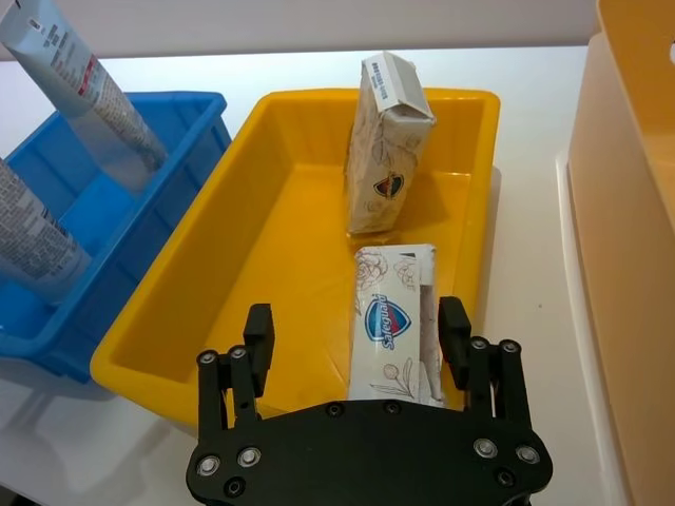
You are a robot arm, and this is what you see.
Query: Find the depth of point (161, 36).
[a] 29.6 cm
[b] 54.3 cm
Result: [b]
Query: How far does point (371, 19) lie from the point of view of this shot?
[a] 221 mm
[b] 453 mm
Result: [b]
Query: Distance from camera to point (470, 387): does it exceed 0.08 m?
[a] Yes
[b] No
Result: [a]
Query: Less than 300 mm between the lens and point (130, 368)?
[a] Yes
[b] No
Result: [a]
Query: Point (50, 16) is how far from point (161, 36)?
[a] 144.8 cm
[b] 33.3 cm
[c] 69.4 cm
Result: [b]
